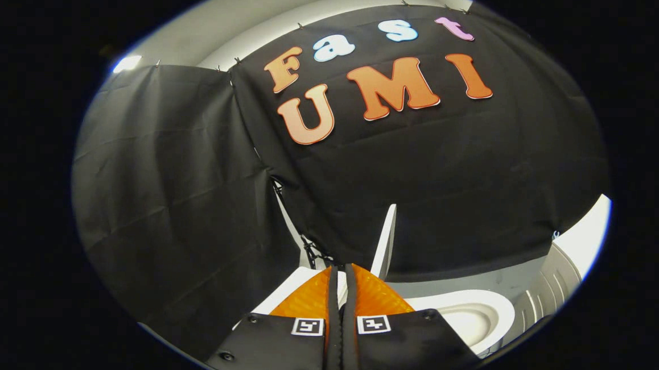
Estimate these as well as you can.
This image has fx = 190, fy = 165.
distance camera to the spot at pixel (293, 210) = 51.3 inches
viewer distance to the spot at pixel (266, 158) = 45.2 inches
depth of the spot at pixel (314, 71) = 33.7 inches
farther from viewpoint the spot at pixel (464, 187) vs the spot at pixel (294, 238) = The spot at pixel (294, 238)
